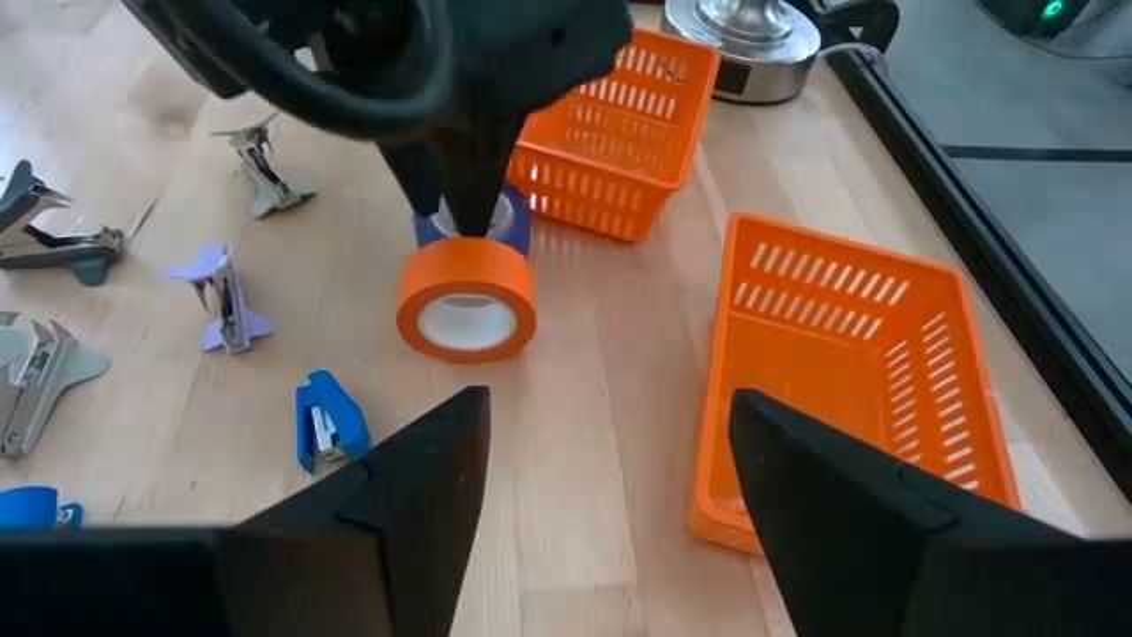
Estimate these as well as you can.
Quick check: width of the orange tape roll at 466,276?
6 cm
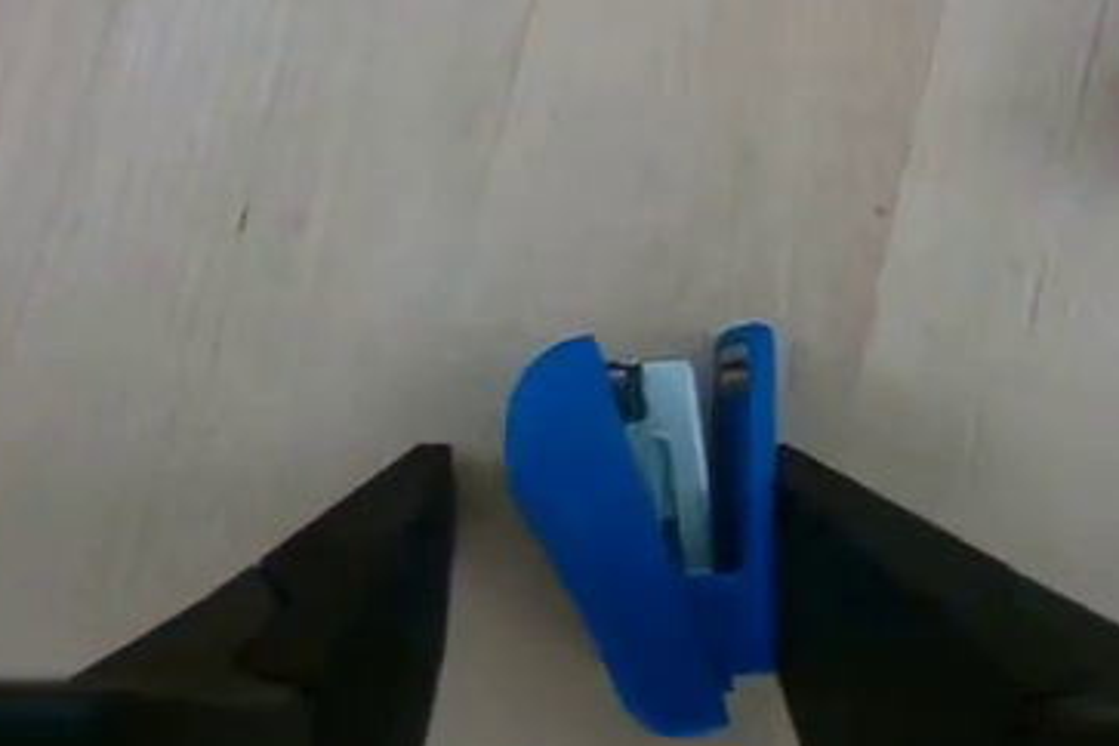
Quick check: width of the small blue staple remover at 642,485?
2 cm
